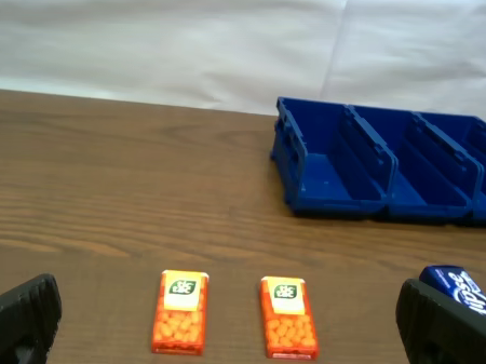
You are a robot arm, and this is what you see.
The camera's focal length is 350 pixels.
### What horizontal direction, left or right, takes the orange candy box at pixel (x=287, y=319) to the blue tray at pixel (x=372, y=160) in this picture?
right

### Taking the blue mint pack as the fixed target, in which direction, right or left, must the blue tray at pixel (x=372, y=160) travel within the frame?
right

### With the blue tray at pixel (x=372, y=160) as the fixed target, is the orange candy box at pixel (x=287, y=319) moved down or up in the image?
up

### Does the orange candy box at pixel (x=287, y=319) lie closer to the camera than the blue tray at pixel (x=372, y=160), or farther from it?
closer

